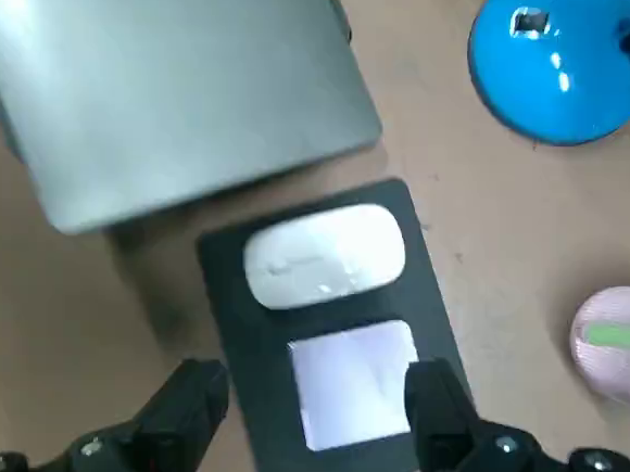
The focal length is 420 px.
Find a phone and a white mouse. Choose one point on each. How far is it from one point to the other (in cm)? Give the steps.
Phone: at (358, 381), depth ≈ 28.7 cm
White mouse: at (325, 254), depth ≈ 28.5 cm
Difference in the image plane ≈ 9.0 cm
Depth difference = 28.7 - 28.5 = 0.2 cm
Total distance = √(difference in the image plane² + depth difference²) = √(9.0² + 0.2²) = 9.0 cm
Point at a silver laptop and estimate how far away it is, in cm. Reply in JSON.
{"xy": [178, 80], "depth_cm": 25.5}
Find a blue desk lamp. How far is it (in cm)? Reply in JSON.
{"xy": [558, 53], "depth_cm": 31.3}
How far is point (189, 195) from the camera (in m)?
0.25
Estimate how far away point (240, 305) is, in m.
0.31
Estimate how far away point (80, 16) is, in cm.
24.3
